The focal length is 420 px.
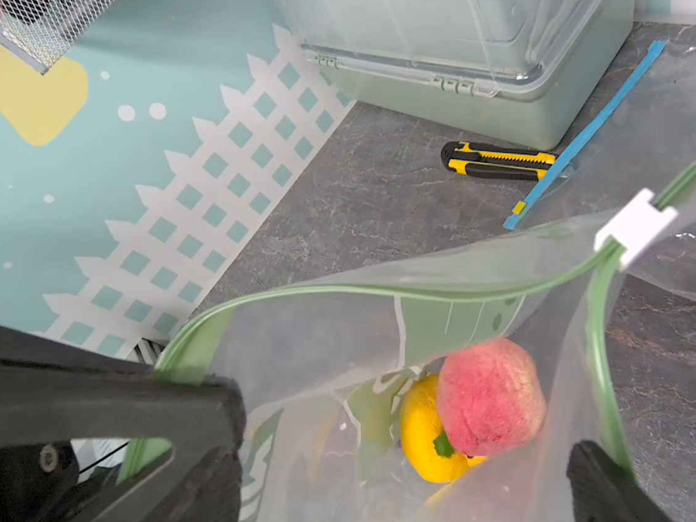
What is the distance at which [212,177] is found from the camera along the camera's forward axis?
0.689 meters

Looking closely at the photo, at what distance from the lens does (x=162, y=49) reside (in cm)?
58.5

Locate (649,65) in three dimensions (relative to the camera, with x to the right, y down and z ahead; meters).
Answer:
(0.333, -0.202, 0.415)

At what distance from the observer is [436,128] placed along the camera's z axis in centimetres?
56.2

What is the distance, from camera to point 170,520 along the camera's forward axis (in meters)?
0.078

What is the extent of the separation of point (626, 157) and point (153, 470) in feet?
1.487

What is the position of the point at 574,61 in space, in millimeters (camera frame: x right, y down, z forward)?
(226, -185, 383)

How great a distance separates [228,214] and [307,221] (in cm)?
16.8

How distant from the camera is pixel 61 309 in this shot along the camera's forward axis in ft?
2.113

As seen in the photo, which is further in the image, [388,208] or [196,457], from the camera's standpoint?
[388,208]

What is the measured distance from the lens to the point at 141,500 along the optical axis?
4.43 inches

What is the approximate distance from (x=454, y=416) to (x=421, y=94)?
14.42 inches

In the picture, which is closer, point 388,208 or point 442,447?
point 442,447

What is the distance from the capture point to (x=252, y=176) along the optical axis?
72.8cm

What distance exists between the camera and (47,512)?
4.82 inches

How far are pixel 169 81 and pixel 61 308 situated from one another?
33.1cm

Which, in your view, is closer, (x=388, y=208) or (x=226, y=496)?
(x=226, y=496)

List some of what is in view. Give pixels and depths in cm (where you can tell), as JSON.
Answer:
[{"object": "peach", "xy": [489, 396], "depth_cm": 25.5}, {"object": "yellow fruit", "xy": [424, 432], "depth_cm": 30.5}, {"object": "yellow-black utility knife", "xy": [498, 160], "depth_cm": 46.4}, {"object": "white slider", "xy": [636, 225]}]
